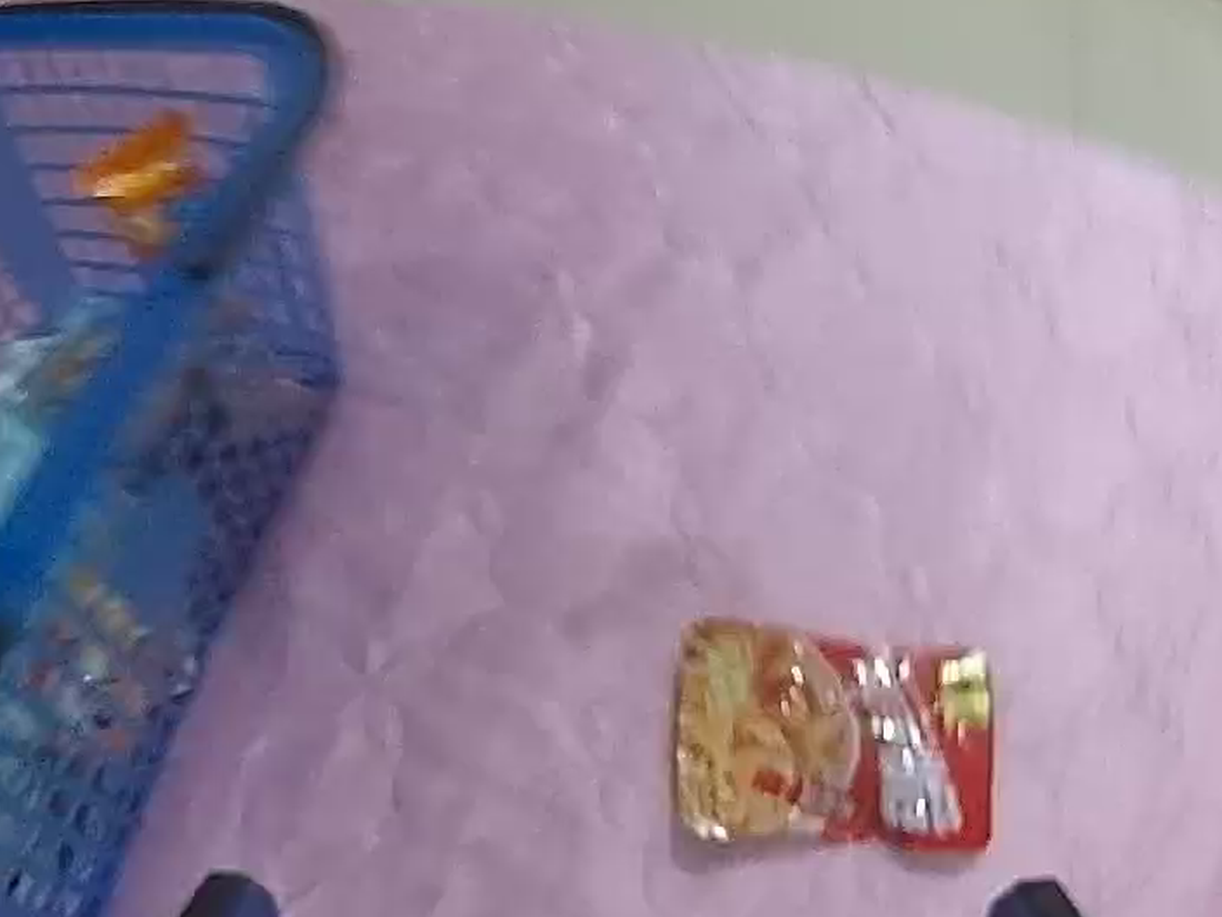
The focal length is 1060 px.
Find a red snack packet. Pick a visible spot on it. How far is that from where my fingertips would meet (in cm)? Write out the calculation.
Where the fingertips would meet: pixel (641, 899), depth: about 12.9 cm
Red snack packet: pixel (830, 737), depth: about 26.9 cm
Forward = object depth - fingertip depth = 26.9 - 12.9 = 14.0 cm
Right of the fingertips: about 5.0 cm
Down from the fingertips: about -0.3 cm
Distance = sqrt(forward^2 + right^2 + down^2) = sqrt(14.0^2 + 5.0^2 + (-0.3)^2) = 14.9 cm
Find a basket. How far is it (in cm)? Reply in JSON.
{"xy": [106, 25], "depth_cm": 22.3}
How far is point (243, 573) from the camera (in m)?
0.291
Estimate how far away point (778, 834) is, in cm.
26.0
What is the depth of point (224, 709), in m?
0.275
